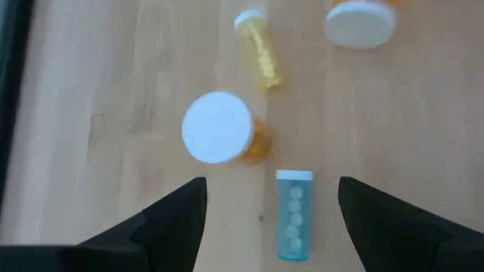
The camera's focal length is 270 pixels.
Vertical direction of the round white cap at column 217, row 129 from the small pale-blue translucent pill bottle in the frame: up
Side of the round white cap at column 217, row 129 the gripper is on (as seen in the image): right
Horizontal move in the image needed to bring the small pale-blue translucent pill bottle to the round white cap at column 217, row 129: left.
